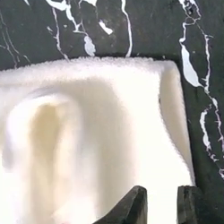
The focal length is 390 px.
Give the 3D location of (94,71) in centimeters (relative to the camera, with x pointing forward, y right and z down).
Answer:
(27.5, -1.1, -2.7)

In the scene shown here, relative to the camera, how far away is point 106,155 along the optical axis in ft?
0.946

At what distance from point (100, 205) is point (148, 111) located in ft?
0.308

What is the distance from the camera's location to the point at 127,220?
0.332ft

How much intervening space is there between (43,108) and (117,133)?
58mm

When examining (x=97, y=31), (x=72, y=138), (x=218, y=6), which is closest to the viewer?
(x=218, y=6)

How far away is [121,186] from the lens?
29.2 centimetres

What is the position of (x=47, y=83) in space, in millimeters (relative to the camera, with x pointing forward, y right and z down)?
(298, -45, -20)

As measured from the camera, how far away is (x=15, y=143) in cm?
31.7

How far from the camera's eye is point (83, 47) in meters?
0.282

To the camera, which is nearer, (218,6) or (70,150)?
(218,6)

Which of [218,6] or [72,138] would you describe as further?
[72,138]

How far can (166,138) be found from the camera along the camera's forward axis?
0.252 m

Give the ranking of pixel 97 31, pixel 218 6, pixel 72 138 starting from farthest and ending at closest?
pixel 72 138 → pixel 97 31 → pixel 218 6

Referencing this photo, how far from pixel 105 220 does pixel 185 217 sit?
0.022 metres

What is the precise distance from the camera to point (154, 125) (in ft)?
0.841

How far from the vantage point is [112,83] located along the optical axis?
26.7 centimetres

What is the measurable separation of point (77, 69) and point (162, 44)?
0.067m

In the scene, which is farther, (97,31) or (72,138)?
(72,138)

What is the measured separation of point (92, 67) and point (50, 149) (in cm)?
7.7

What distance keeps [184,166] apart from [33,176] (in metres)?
0.132

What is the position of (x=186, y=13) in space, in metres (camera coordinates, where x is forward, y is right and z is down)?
(0.233, 0.045, -0.058)

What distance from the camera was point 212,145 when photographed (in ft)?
0.813
